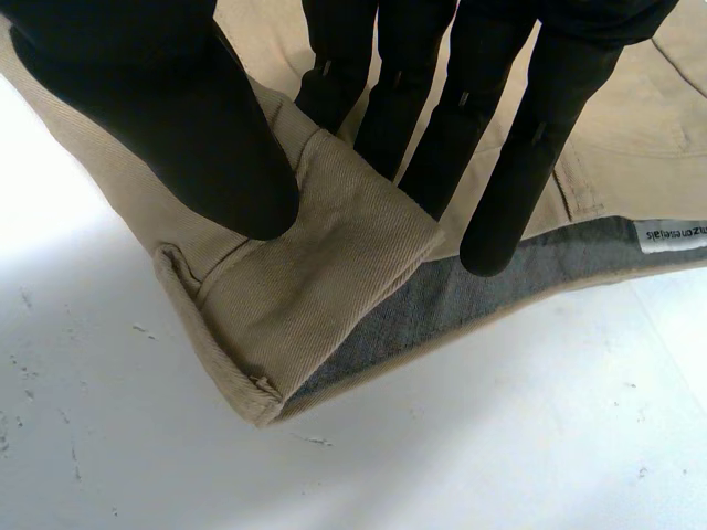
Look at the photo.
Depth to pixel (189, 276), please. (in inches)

Estimated at 4.9 in.

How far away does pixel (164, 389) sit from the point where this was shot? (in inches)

Looks like 5.0 in.

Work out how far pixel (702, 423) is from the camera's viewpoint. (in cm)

Estimated at 19.6 cm.

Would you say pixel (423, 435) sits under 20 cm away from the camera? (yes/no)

Yes

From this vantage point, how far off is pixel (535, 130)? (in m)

0.124 m from the camera.

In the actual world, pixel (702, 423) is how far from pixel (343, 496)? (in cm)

I'd say 17.4 cm.

